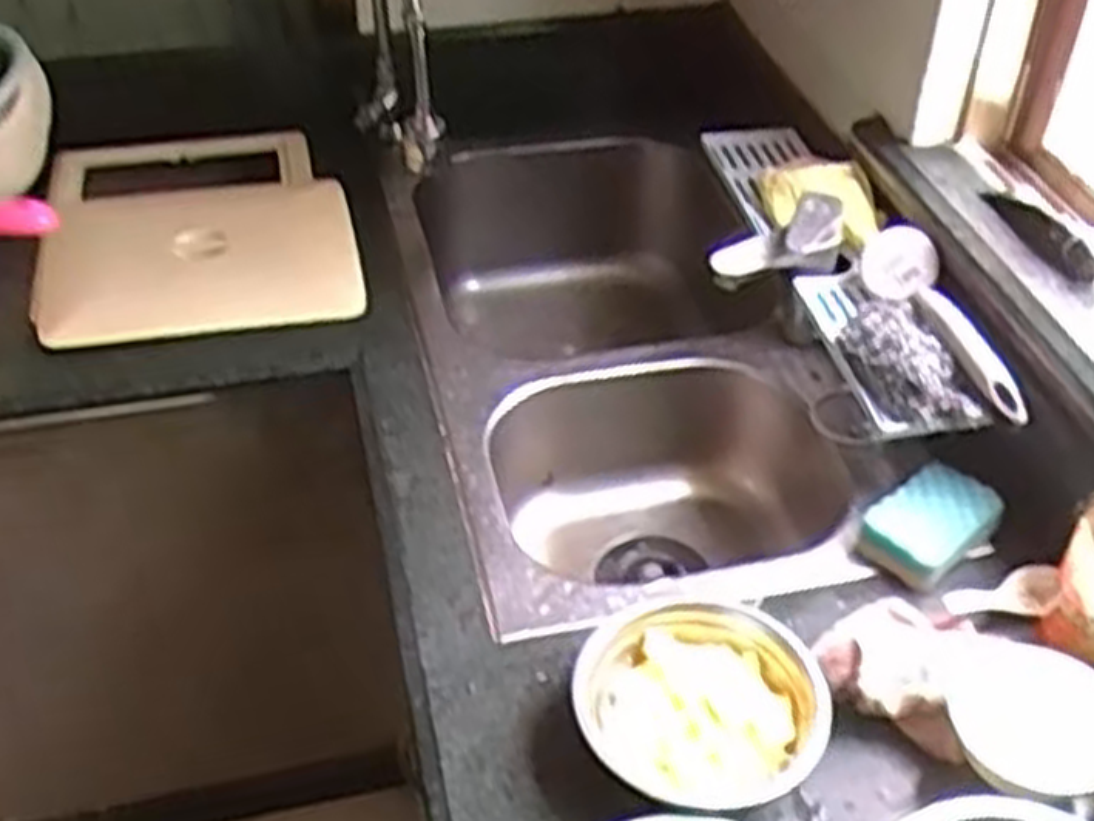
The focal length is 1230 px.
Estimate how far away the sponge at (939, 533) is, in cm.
101.5
